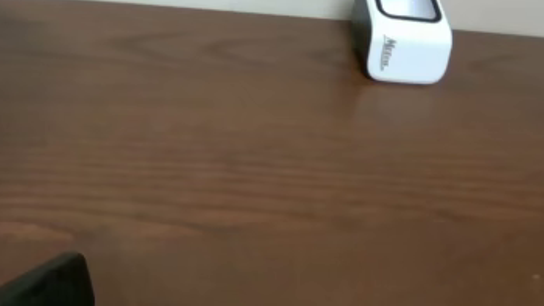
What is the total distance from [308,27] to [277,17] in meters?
0.040

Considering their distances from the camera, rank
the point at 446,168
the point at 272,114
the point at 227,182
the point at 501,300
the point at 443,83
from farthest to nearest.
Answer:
the point at 443,83 → the point at 272,114 → the point at 446,168 → the point at 227,182 → the point at 501,300

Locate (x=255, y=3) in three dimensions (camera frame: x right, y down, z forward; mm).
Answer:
(-19, -179, 596)

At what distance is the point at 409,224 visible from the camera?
355 millimetres

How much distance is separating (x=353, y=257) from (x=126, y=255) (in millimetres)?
137

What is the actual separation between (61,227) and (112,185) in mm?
44

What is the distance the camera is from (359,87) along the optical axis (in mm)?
498

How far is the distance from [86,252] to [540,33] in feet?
2.126

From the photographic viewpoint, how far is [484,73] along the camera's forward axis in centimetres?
56.3

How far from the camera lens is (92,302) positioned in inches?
4.21

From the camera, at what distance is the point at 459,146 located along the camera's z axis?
1.443 ft

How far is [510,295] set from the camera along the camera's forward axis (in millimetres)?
314

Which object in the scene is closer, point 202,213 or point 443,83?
point 202,213

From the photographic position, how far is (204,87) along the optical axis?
462 mm

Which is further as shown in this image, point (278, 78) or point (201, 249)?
point (278, 78)

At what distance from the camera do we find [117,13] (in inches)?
21.94

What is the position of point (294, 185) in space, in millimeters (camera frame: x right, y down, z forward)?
(18, 23, 374)

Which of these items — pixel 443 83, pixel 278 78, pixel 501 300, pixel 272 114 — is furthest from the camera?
pixel 443 83

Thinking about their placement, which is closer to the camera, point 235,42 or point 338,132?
point 338,132

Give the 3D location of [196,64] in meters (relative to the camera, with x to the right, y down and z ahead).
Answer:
(-0.071, -0.086, 0.492)

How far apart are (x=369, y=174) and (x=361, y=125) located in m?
0.069

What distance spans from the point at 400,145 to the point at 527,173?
0.376 ft

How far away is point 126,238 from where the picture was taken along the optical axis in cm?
32.0
